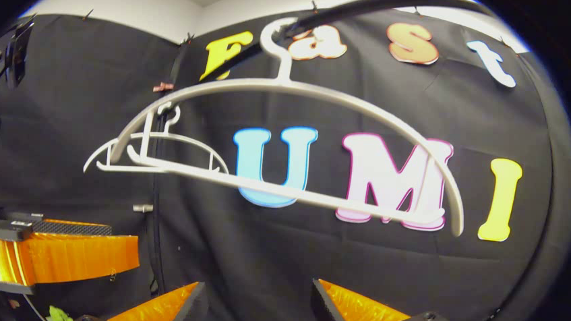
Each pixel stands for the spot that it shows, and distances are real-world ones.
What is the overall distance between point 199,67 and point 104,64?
24.72 inches

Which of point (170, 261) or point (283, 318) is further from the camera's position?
point (170, 261)

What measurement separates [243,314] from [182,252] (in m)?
0.452

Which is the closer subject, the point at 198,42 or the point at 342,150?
the point at 342,150

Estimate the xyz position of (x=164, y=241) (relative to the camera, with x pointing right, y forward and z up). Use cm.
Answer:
(-62.0, 90.5, -46.5)

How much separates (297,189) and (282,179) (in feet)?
0.211

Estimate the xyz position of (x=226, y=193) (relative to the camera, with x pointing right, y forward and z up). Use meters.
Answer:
(-0.229, 0.807, -0.143)

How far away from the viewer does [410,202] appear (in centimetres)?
54.2

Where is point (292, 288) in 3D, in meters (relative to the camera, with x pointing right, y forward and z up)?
(0.043, 0.653, -0.525)

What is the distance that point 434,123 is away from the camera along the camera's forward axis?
0.533 m

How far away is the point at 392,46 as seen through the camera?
0.615m

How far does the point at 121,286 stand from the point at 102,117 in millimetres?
1057

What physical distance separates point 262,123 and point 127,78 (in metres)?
0.830

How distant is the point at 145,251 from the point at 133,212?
0.246 meters

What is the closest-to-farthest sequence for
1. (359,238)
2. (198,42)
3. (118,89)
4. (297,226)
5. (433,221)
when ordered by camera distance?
(433,221), (359,238), (297,226), (118,89), (198,42)

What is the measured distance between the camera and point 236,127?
818 mm

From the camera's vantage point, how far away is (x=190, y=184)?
2.833ft

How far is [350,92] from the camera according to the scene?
65.8cm

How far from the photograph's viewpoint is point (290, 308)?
25.23 inches

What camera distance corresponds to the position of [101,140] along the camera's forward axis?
0.782 metres

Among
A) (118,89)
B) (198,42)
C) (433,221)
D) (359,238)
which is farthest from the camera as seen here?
(198,42)

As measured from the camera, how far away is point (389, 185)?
577 millimetres
